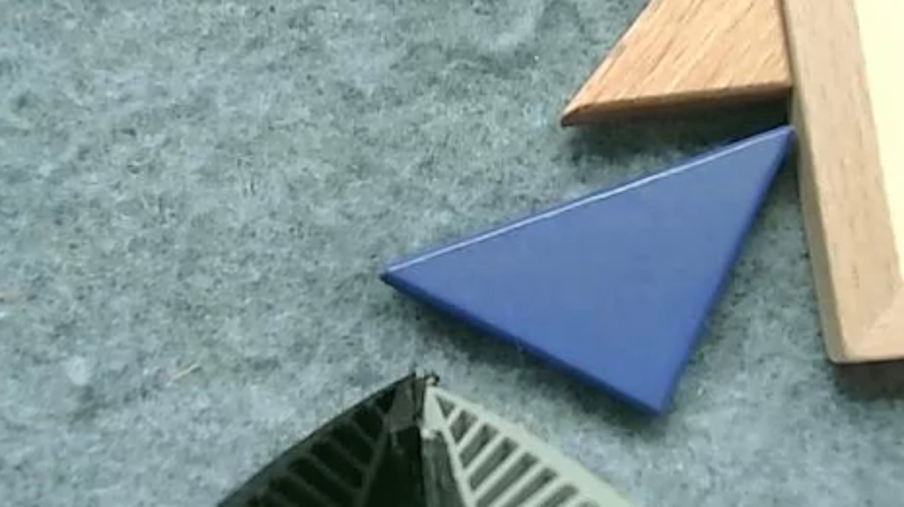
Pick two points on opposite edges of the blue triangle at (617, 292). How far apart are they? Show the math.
True size ≈ 3.3 cm
Opposite edges: (584, 198), (659, 411)
Apparent size = sqrt((659 - 584)^2 + (411 - 198)^2) = 226 px
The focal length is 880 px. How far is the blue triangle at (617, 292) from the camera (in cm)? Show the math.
Depth = focal length * true size / apparent size = 880 * 3.3 / 226 = 12.8 cm
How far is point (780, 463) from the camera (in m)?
0.131
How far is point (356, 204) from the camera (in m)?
0.144
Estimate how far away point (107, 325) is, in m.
0.146
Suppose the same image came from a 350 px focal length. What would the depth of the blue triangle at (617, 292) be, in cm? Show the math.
Depth = focal length * true size / apparent size = 350 * 3.3 / 226 = 5.1 cm
